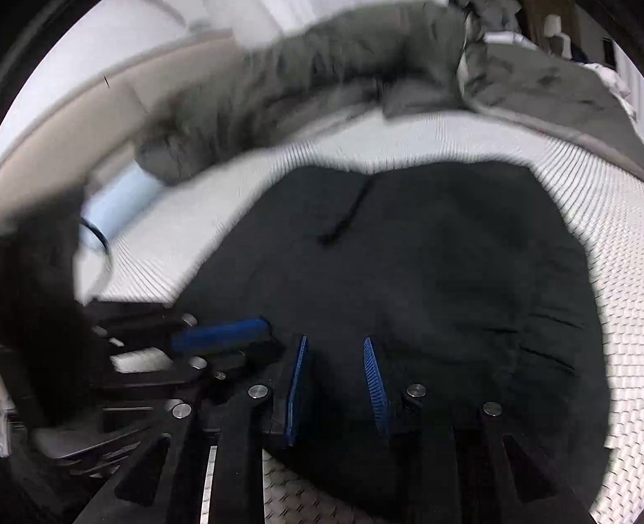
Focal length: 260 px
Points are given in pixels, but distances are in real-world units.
Please determine how far apart the spot at pixel (489, 120) and the spot at pixel (176, 465) are. ~56.1 centimeters
distance from the spot at pixel (385, 113) to the spot at pixel (285, 418)? ~58.0 centimeters
From the spot at pixel (238, 107), how far is the spot at pixel (203, 413)? ~65.6 centimeters
